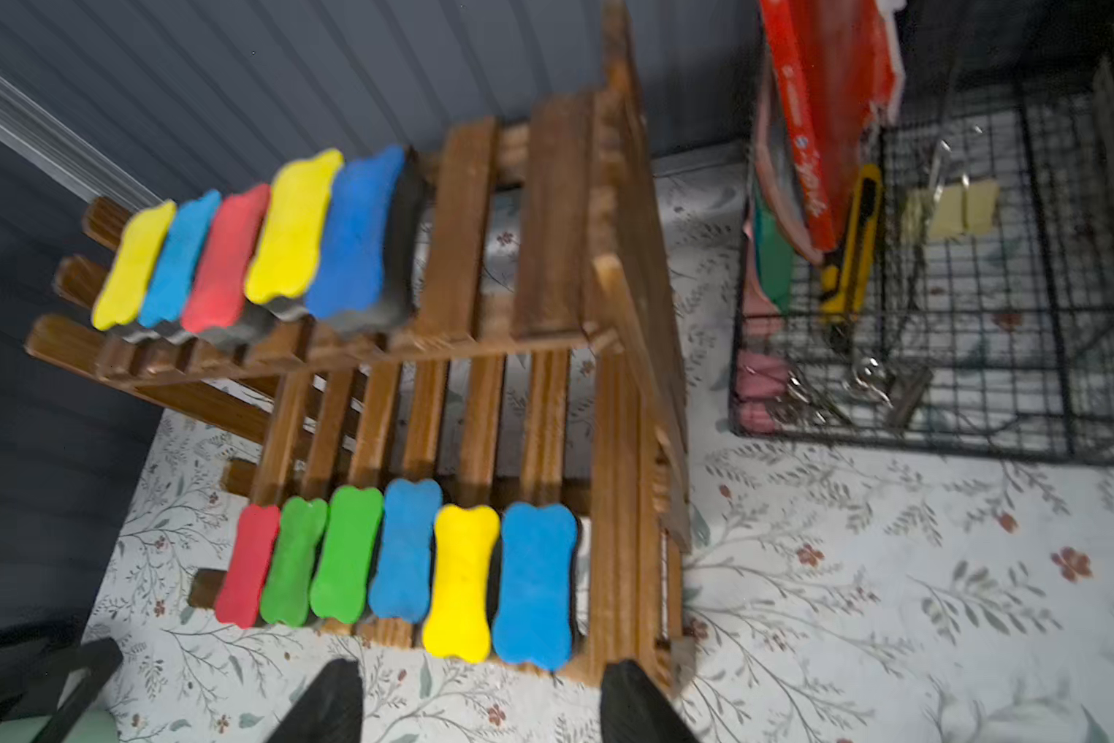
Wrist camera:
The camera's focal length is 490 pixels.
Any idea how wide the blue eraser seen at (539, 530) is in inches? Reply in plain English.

Maybe 1.4 inches.

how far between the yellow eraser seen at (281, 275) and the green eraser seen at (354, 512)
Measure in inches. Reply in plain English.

That's roughly 5.8 inches.

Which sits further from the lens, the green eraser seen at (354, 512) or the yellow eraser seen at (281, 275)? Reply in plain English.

The farther one is the green eraser.

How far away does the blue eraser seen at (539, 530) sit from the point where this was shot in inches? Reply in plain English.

9.8 inches.

